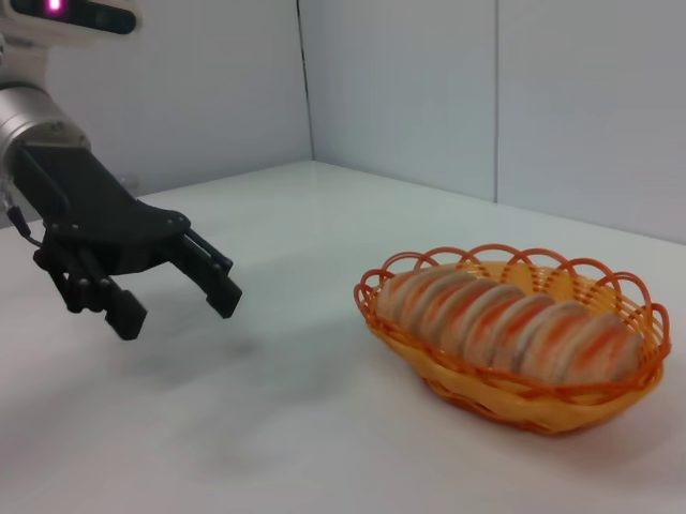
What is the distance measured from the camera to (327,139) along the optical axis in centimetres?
98.7

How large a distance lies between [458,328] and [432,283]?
0.135ft

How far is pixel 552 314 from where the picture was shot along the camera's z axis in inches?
12.60

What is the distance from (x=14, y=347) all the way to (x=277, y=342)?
198 mm

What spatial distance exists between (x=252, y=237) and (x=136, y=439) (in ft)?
1.15

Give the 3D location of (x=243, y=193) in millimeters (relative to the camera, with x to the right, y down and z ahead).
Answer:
(-143, -88, 871)

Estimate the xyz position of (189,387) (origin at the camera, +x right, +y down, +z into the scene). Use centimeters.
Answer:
(-10.0, 8.0, 40.7)

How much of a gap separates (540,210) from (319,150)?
441 millimetres

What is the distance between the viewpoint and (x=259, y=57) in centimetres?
94.8

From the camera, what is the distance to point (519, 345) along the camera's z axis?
0.31 m

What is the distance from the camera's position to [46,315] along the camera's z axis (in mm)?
535

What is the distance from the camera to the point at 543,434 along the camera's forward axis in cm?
33.2

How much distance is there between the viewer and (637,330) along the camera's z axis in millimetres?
342

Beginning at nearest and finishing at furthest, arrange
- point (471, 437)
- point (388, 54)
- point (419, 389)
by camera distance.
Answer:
point (471, 437) < point (419, 389) < point (388, 54)

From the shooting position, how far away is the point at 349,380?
1.294 ft

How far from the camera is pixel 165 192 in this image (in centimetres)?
91.6

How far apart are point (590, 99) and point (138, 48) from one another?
0.58 m

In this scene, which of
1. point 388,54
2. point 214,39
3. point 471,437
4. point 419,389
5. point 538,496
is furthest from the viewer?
point 214,39

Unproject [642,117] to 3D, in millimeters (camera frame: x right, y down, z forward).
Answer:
(241, -117, 541)

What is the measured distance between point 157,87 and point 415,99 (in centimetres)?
35.8

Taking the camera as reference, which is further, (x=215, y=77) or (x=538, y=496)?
(x=215, y=77)

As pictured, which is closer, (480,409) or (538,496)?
(538,496)
